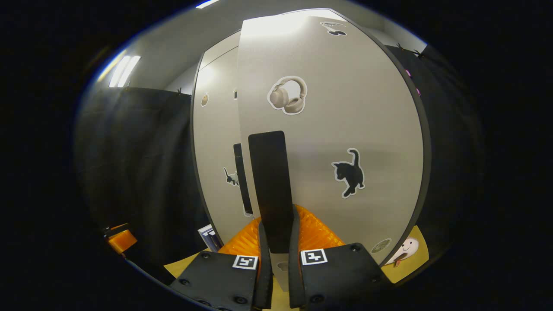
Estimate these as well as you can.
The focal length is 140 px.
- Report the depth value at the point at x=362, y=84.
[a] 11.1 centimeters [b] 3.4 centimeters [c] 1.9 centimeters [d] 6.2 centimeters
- a
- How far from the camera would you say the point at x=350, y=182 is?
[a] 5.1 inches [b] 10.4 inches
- a
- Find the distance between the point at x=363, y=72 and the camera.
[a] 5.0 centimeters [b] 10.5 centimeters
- b
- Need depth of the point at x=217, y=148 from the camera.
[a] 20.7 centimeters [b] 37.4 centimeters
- a
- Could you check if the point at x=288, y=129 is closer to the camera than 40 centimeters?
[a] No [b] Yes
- b
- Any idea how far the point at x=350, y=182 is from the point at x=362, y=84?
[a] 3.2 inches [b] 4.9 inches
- b
